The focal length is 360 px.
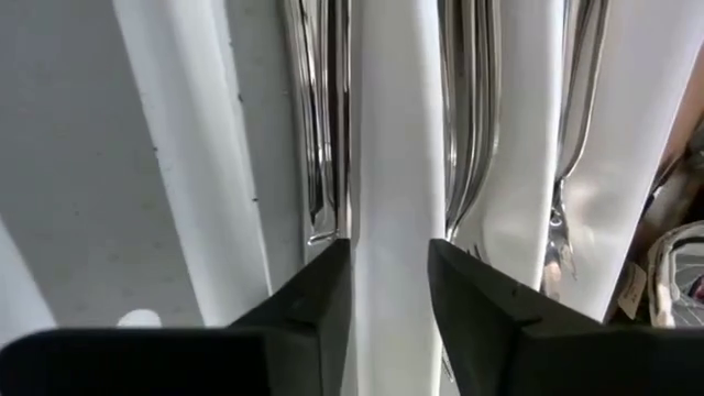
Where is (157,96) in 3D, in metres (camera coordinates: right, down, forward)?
(-0.049, -0.026, 0.090)

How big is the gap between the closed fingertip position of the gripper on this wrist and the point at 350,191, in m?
0.028

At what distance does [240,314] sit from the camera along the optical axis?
0.126 metres

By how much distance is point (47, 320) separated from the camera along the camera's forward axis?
9.5cm

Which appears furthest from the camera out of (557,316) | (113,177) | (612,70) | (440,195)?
(612,70)

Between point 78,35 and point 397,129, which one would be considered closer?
point 78,35

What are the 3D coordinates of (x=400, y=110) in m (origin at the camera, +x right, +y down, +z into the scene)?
(0.015, -0.027, 0.107)

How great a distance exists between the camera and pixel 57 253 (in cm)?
9.1

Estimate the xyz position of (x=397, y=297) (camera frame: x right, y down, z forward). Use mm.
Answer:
(17, 36, 132)

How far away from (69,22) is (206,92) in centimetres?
3.1

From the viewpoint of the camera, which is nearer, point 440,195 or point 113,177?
point 113,177

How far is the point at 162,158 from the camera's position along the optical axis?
9.6 centimetres

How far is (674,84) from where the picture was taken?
14.7 cm

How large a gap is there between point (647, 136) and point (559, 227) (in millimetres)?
55

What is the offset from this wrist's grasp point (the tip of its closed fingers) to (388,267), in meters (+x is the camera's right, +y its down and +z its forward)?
(0.003, 0.006, 0.020)

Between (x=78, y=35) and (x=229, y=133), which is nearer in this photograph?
(x=78, y=35)

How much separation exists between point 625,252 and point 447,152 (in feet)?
0.404

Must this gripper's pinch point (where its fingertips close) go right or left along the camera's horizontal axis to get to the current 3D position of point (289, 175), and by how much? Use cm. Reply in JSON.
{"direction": "left", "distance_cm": 3.1}

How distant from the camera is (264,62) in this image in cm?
10.1

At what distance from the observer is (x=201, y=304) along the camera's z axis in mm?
118

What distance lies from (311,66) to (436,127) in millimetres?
41

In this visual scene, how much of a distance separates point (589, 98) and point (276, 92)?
147mm

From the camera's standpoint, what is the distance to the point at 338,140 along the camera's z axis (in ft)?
0.382

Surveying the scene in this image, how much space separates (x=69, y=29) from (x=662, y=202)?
0.453m

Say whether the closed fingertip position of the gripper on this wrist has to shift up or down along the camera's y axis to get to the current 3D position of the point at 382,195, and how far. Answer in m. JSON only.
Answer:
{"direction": "up", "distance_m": 0.020}

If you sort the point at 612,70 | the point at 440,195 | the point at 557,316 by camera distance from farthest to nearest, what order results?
the point at 612,70, the point at 440,195, the point at 557,316

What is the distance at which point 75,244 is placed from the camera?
0.305 feet
